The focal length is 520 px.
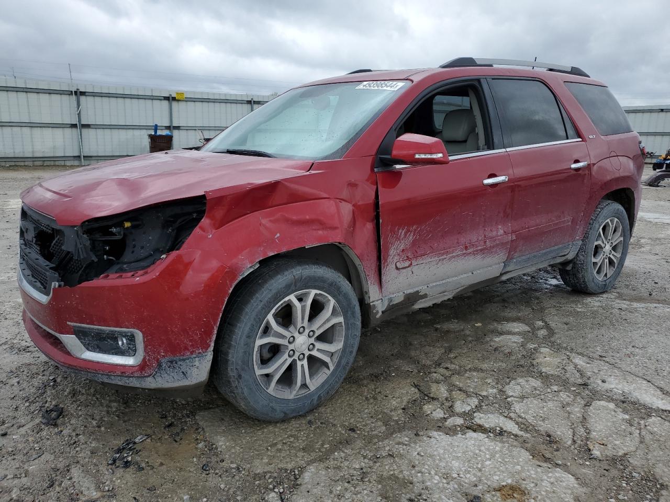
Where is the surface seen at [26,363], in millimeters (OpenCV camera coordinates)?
(-1810, 662, 3035)

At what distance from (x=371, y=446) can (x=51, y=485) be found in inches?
51.5

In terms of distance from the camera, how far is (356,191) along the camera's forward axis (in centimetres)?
255

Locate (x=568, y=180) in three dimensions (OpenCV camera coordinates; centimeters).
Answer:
(165, -50, 366)

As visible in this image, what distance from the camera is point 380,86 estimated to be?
3029 mm

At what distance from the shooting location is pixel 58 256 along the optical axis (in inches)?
86.3

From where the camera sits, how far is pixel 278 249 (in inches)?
88.6

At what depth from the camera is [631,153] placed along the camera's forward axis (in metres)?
4.28

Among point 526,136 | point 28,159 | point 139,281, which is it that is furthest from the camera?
point 28,159

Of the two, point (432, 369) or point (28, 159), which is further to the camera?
point (28, 159)

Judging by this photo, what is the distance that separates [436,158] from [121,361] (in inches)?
67.8

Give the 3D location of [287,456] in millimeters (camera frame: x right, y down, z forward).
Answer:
(-206, 892, 2246)

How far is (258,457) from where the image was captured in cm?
223

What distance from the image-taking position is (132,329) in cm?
207

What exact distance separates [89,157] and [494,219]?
54.8 feet

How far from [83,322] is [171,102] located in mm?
17257

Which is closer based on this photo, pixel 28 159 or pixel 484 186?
pixel 484 186

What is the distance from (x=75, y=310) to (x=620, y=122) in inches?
171

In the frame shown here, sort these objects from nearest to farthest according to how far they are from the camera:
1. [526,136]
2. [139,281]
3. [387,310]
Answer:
[139,281]
[387,310]
[526,136]

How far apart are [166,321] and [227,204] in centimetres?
53

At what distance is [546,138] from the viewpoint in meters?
3.60

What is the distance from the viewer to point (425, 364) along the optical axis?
310 centimetres

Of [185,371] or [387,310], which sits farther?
[387,310]
